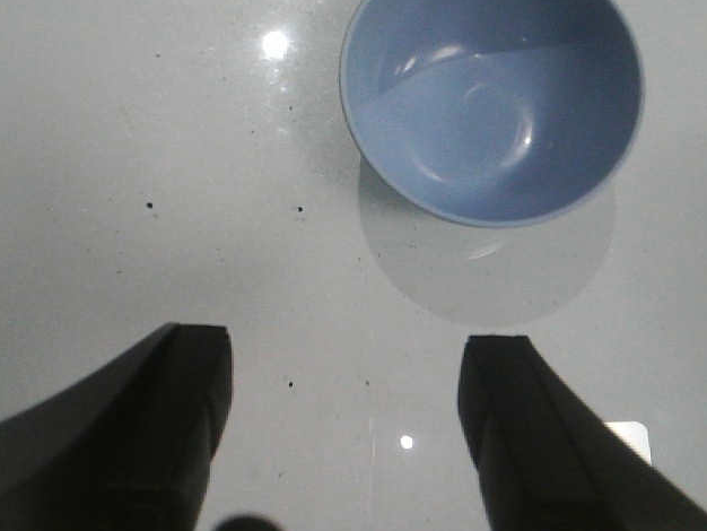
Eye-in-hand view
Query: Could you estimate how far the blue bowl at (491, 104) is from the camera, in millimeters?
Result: 293 mm.
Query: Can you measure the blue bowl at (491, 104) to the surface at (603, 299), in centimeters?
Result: 11.6 cm.
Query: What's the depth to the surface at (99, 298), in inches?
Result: 11.1 in.
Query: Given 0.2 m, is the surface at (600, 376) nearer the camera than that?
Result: No.
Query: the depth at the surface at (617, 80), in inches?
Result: 9.8 in.
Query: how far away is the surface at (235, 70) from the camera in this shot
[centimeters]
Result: 29.8 cm.
